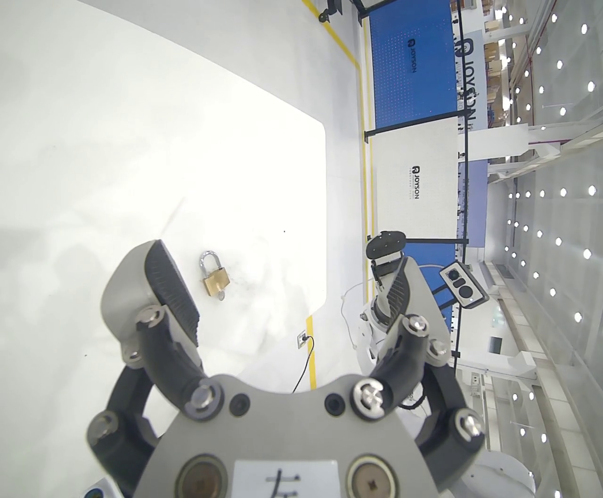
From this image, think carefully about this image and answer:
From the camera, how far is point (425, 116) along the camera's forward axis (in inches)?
101.37

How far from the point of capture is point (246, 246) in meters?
0.47

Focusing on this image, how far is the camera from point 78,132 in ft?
0.78

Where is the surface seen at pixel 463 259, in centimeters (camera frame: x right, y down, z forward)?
(208.8, 11.2, 268.4)

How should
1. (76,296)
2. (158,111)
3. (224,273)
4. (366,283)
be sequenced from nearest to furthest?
(76,296) → (158,111) → (224,273) → (366,283)

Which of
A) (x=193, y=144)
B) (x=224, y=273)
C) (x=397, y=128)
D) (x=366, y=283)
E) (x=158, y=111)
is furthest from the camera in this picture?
(x=366, y=283)

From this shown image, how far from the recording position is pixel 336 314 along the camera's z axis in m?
2.61

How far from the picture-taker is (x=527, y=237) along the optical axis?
20.410 ft

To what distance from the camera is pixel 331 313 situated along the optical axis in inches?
98.35

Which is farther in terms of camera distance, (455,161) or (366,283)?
(366,283)

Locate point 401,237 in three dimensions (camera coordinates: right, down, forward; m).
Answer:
(0.155, -0.018, 0.321)

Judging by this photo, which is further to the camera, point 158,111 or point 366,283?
point 366,283

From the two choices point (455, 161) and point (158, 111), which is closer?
point (158, 111)

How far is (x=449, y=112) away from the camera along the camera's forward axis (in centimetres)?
242.8

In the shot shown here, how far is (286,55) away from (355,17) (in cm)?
185.4

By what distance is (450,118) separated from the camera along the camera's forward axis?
8.002 feet

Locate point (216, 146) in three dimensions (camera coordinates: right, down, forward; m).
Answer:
(-0.134, -0.180, 0.390)

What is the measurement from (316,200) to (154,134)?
467 millimetres

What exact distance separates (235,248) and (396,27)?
352.9 cm

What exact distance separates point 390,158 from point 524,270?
22.685ft

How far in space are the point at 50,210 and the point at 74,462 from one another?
0.31m

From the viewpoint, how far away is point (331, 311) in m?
2.49

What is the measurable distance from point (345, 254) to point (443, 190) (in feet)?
4.64
